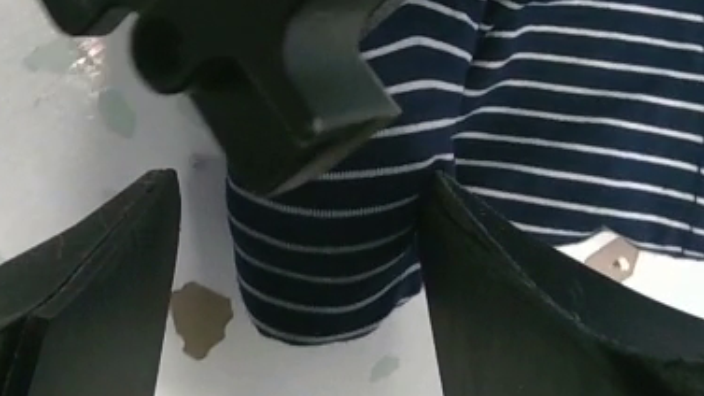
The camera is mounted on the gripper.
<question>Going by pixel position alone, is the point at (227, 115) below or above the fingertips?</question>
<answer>above</answer>
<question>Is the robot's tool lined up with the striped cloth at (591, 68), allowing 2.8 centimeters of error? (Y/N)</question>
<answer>N</answer>
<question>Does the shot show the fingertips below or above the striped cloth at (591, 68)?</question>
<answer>below</answer>
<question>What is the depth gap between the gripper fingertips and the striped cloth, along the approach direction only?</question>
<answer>1.9 centimeters</answer>
